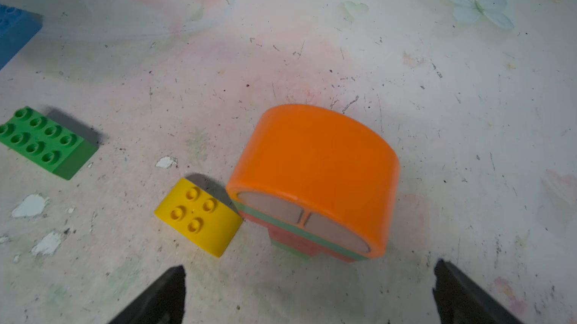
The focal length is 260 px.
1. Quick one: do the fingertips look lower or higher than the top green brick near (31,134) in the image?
lower
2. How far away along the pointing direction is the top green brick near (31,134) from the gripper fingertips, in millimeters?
125 millimeters
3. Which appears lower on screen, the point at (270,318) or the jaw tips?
the point at (270,318)
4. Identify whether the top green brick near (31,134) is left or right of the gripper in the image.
left
